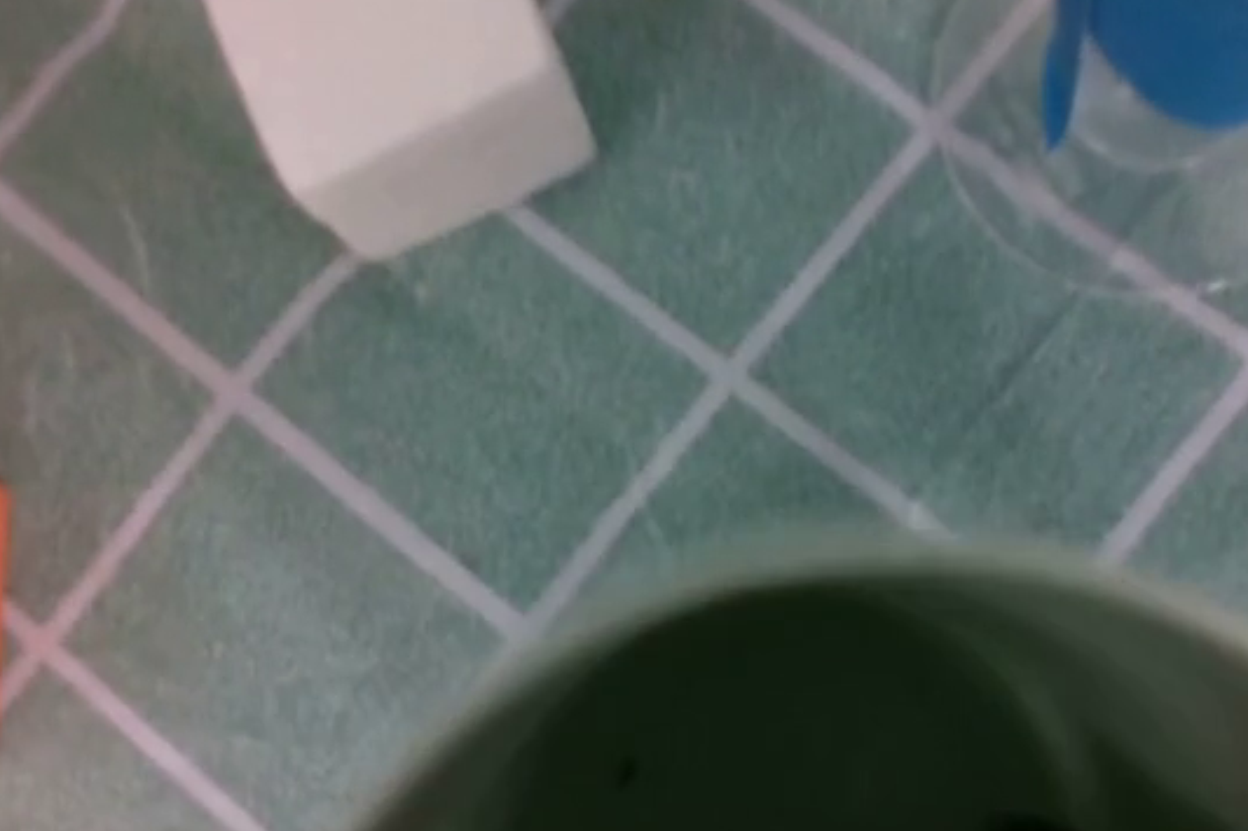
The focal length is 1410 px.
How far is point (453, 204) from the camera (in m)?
0.191
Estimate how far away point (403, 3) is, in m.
0.177
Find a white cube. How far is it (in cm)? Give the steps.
Position in the image: (394, 76)
Opposite edges: (252, 118), (535, 0)
Size in the image = √((535 - 252)² + (118 - 0)²) = 307 px
Real size ≈ 3.8 cm
Distance from the camera = focal length × real size / size in the image = 1410 × 3.8 / 307 = 17.5 cm
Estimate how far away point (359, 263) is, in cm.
20.3
